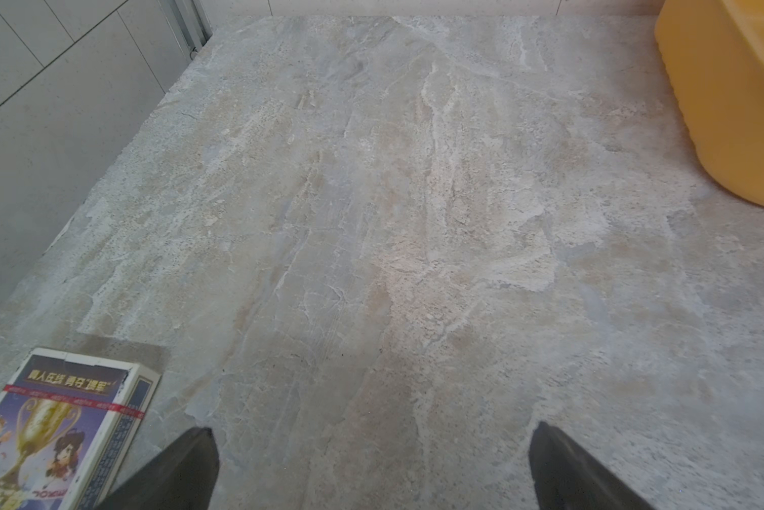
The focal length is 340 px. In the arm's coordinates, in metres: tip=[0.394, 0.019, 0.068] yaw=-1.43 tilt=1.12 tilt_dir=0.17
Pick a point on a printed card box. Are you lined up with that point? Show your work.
Printed card box: at (35, 442)
Spot straight below the gripper: (385, 463)
Gap right in the picture ≈ -0.142 m
Gap up in the picture ≈ 0.006 m
Picture right, in the arm's axes = (cos(yaw), sin(yaw)) = (cos(-1.43), sin(-1.43)) = (0.140, -0.990)
Picture up, in the arm's axes = (-sin(yaw), cos(yaw)) = (0.990, 0.140)
Move = gap right × picture right + gap up × picture up = -0.142 × (0.140, -0.990) + 0.006 × (0.990, 0.140) = (-0.014, 0.141) m
Goal = tip + move = (0.394, 0.019) + (-0.014, 0.141) = (0.380, 0.160) m
Length of the move = √((-0.014)² + 0.141²) = 0.142 m
Lined up (within 0.02 m)? 0.142 ≥ 0.02, so no
